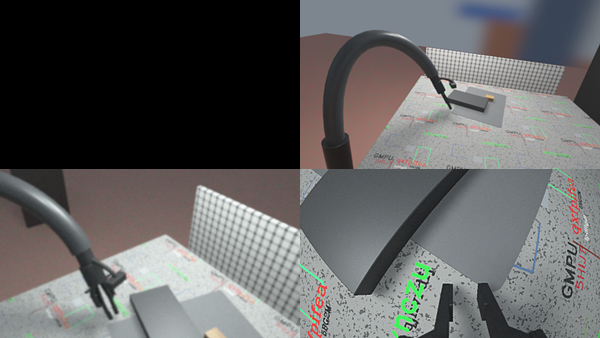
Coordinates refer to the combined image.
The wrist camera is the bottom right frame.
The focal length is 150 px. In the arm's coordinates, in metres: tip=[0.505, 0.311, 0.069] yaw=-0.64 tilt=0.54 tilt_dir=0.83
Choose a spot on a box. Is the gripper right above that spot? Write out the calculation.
Box: at (385, 197)
Spot straight below the gripper: (463, 291)
Offset right in the picture ≈ -0.067 m
Offset up in the picture ≈ 0.073 m
Picture right, in the arm's axes = (cos(yaw), sin(yaw)) = (cos(-0.64), sin(-0.64)) = (0.802, -0.597)
Picture up, in the arm's axes = (-sin(yaw), cos(yaw)) = (0.597, 0.802)
Move = offset right × picture right + offset up × picture up = -0.067 × (0.802, -0.597) + 0.073 × (0.597, 0.802) = (-0.010, 0.099) m
Target = tip + move = (0.505, 0.311) + (-0.010, 0.099) = (0.495, 0.410) m
Distance to move = √((-0.010)² + 0.099²) = 0.100 m
Lined up (within 0.02 m)? 0.100 ≥ 0.02, so no
